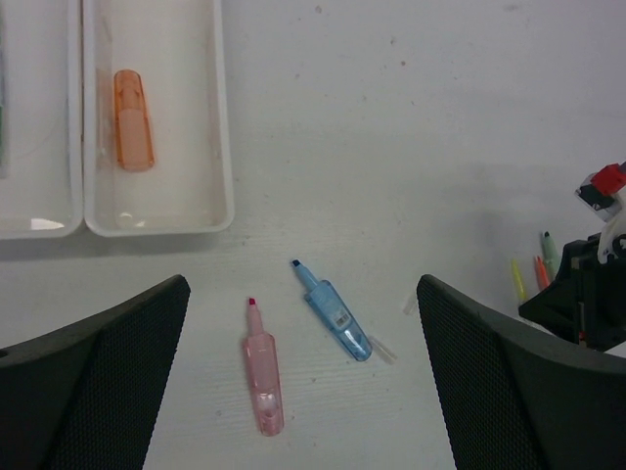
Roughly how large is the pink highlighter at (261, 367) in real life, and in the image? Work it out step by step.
Physical size ≈ 11.8 cm
Edges: (252, 297), (270, 436)
Apparent size = √((270 − 252)² + (436 − 297)²) = 140 px
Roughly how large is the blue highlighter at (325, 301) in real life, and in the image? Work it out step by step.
Physical size ≈ 11.2 cm
Edges: (297, 260), (365, 360)
Apparent size = √((365 − 297)² + (360 − 260)²) = 121 px
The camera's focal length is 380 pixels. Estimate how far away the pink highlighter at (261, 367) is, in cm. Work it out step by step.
Distance from the camera = focal length × physical size / apparent size = 380 × 11.8 / 140 = 32.0 cm
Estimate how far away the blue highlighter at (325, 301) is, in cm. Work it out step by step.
Distance from the camera = focal length × physical size / apparent size = 380 × 11.2 / 121 = 35.2 cm
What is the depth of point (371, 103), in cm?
40.6
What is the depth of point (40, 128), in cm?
29.8
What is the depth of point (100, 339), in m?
0.090
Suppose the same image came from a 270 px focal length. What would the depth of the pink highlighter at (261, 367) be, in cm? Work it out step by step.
Distance from the camera = focal length × physical size / apparent size = 270 × 11.8 / 140 = 22.8 cm
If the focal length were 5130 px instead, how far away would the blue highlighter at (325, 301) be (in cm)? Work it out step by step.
Distance from the camera = focal length × physical size / apparent size = 5130 × 11.2 / 121 = 474.8 cm
